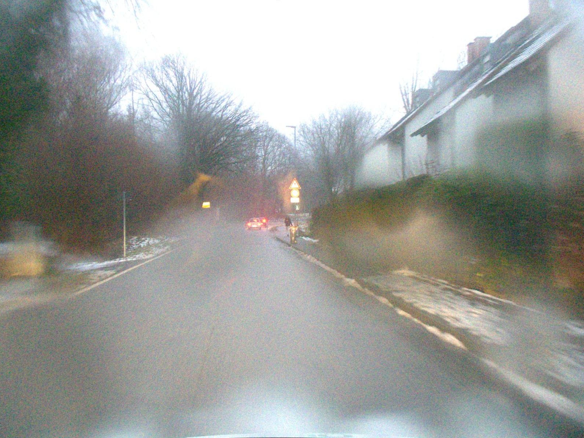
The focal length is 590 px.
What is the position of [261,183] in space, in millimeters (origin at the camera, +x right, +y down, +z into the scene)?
(-2204, -2517, 42984)

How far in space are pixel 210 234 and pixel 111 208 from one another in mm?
33622

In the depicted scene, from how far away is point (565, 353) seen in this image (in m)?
6.28

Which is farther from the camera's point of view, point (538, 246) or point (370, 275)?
point (370, 275)

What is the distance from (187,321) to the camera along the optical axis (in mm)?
8796

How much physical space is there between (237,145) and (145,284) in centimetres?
4764

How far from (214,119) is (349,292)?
52.0m

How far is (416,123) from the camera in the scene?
90.0 ft

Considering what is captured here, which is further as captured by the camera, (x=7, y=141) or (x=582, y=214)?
(x=7, y=141)

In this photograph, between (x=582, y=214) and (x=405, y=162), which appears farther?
(x=405, y=162)

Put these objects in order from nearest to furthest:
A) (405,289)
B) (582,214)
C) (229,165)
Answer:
(582,214), (405,289), (229,165)

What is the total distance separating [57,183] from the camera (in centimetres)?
2665

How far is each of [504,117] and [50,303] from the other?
43.6ft

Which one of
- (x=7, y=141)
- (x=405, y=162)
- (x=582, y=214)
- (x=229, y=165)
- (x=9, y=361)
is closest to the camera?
(x=9, y=361)

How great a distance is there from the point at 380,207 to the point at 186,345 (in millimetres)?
11408

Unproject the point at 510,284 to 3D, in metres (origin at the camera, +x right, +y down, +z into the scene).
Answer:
(3.72, 1.05, 10.14)

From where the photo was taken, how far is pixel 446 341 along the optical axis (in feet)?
25.3

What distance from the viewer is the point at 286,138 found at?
4810 cm

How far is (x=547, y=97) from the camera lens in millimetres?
15011

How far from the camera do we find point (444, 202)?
12.6m

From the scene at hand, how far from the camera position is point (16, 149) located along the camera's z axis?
1425 centimetres

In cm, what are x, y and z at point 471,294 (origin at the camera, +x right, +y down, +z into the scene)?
(325, 130, 1078)

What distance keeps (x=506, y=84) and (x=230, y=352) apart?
12.9 m
